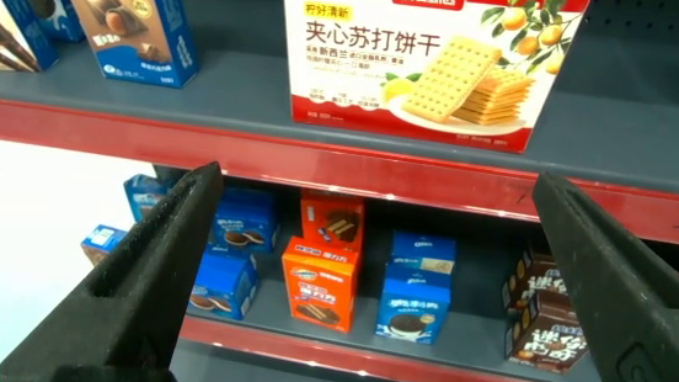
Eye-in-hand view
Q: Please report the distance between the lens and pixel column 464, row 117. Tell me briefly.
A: Maybe 318 millimeters.
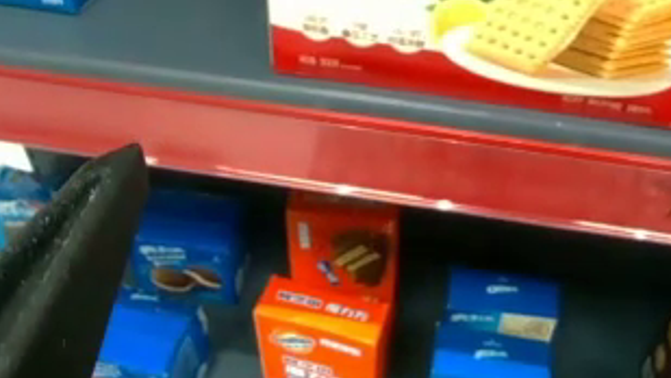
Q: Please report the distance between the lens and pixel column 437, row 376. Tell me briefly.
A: Maybe 548 millimeters.
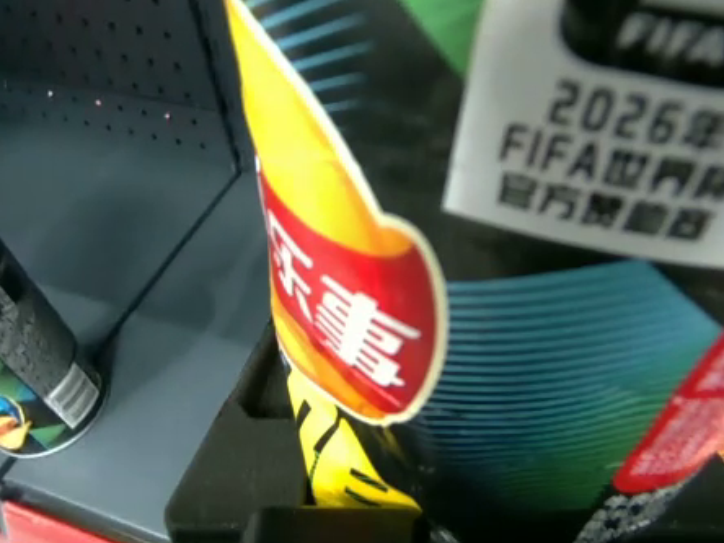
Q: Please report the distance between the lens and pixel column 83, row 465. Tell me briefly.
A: Maybe 320 millimeters.
